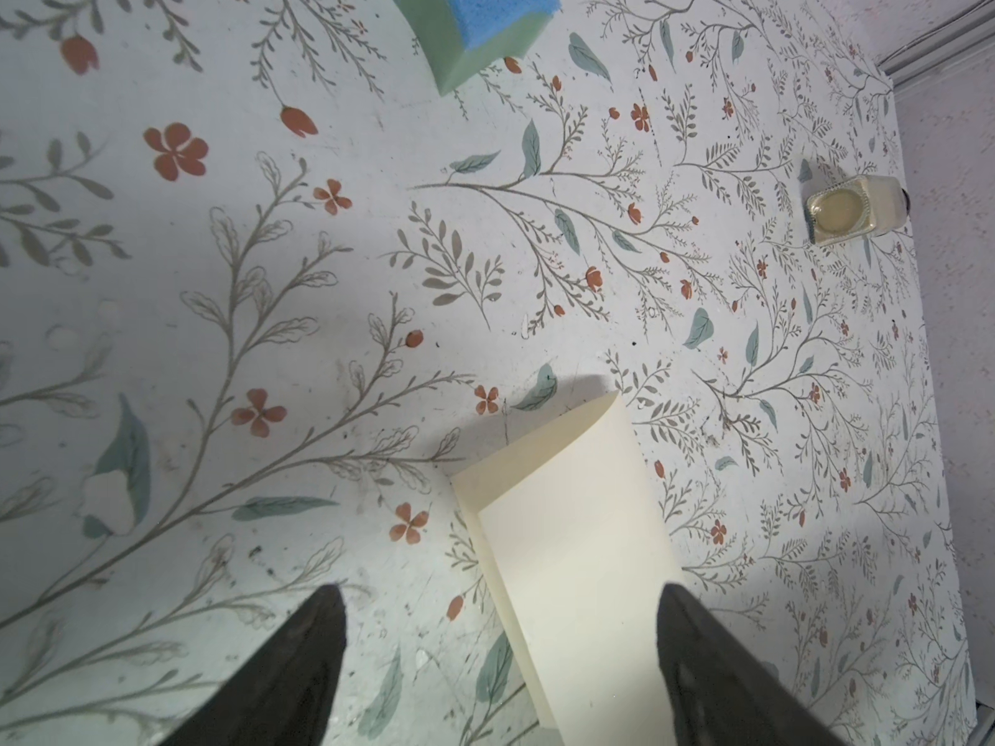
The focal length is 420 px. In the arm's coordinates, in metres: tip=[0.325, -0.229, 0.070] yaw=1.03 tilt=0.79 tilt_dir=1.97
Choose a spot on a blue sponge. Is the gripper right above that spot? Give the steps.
Blue sponge: pixel (487, 32)
Going straight down, the gripper lands at: (399, 545)
Offset right in the picture ≈ 0.020 m
Offset up in the picture ≈ 0.181 m
Picture right, in the arm's axes = (cos(yaw), sin(yaw)) = (cos(1.03), sin(1.03)) = (0.515, 0.857)
Picture up, in the arm's axes = (-sin(yaw), cos(yaw)) = (-0.857, 0.515)
Move = offset right * picture right + offset up * picture up = 0.020 * (0.515, 0.857) + 0.181 * (-0.857, 0.515) = (-0.145, 0.110) m
New position = tip + move = (0.325, -0.229) + (-0.145, 0.110) = (0.180, -0.119) m
Distance to move = sqrt((-0.145)^2 + 0.110^2) = 0.182 m
Lined up (within 0.02 m)? 0.182 >= 0.02, so no
